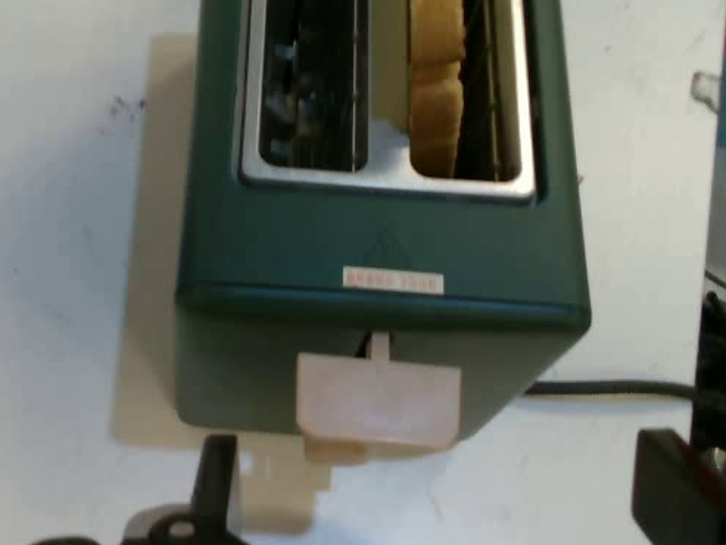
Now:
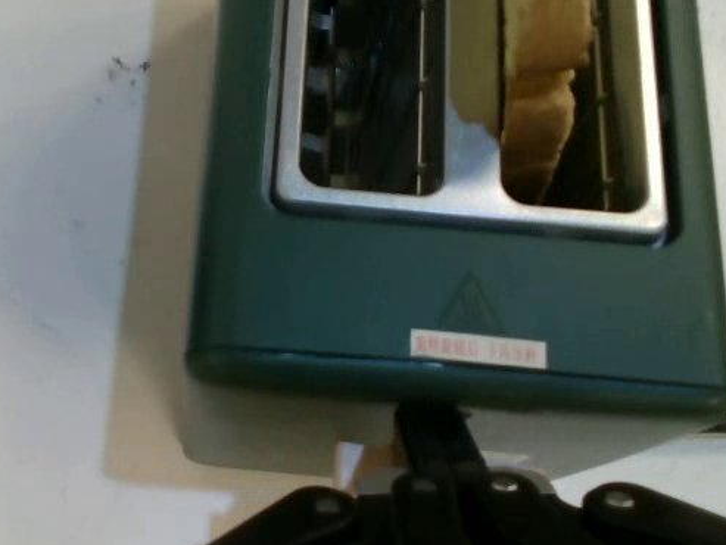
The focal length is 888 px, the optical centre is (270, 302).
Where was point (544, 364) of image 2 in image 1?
[442, 290]
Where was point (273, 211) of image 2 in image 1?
[240, 186]
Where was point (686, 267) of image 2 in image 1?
[551, 220]
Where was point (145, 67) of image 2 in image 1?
[141, 104]
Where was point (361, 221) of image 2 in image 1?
[306, 191]
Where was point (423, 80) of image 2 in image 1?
[355, 93]
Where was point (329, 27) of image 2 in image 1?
[292, 56]
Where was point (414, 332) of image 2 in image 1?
[345, 268]
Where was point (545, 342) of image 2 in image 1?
[442, 274]
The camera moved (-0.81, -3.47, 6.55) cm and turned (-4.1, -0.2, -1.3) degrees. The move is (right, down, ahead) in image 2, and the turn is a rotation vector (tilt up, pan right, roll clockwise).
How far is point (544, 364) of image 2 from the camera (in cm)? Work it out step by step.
Same point in image 1: (442, 290)
Lens distortion: small
Corrected for the turn = (442, 290) rotated by (4.1, 0.2, 1.3) degrees = (447, 230)
Disparity in y = 230 - 364 = -134 px
Pixels from centre = 230 - 302 = -72 px
Depth = (focal length * move down - pixels from centre * move ahead) / disparity = (888 * (-3.47) - (-72) * 6.55) / (-134) = (-3081.36 - (-471.6)) / (-134) = -2609.76 / (-134) = 19.5 cm
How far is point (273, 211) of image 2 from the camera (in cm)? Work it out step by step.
Same point in image 1: (240, 186)
Lens distortion: small
Corrected for the turn = (240, 186) rotated by (4.1, 0.2, 1.3) degrees = (246, 120)
Disparity in y = 120 - 211 = -91 px
Pixels from centre = 120 - 302 = -182 px
Depth = (focal length * move down - pixels from centre * move ahead) / disparity = (888 * (-3.47) - (-182) * 6.55) / (-91) = (-3081.36 - (-1192.1)) / (-91) = -1889.26 / (-91) = 20.8 cm
